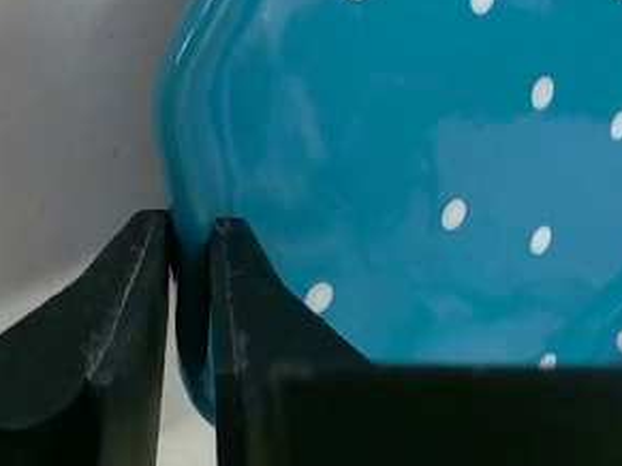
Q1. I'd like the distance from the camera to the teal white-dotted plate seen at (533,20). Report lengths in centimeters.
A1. 18.9

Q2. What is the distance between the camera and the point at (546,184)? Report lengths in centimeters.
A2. 21.1

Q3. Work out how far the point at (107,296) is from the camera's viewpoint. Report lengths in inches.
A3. 4.0

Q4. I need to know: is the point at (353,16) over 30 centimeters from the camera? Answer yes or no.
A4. No.

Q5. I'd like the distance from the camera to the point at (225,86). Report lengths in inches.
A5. 6.0

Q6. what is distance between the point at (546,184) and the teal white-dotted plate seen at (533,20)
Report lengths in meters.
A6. 0.042

